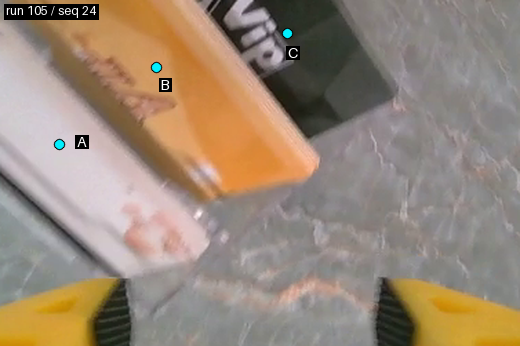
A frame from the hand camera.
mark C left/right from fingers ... 10 mm to the right.
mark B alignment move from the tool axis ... 27 mm to the left; 16 mm up.
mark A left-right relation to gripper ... Left.
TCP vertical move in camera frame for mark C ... Up.
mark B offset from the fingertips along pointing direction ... 69 mm.
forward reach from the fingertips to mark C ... 81 mm.
